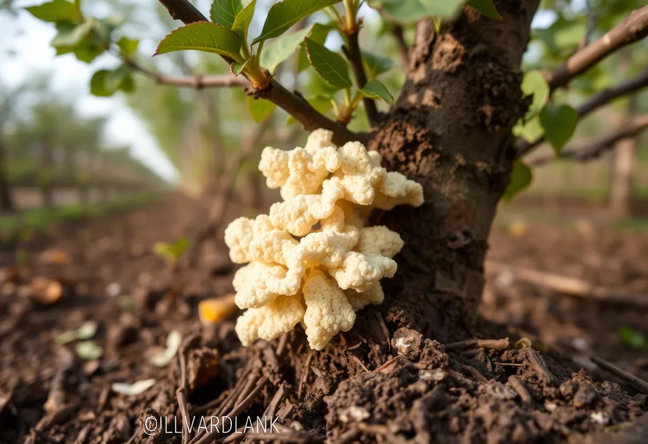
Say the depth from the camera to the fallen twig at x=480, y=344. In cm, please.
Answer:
Approx. 35.2 cm
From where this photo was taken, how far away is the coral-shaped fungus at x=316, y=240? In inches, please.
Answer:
Approx. 12.5 in
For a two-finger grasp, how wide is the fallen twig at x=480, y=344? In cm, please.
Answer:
Approx. 0.7 cm
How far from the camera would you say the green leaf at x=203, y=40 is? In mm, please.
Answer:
Approx. 297 mm
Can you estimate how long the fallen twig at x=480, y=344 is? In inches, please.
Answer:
Approx. 2.0 in
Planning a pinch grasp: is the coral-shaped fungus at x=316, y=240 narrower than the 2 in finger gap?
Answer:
No
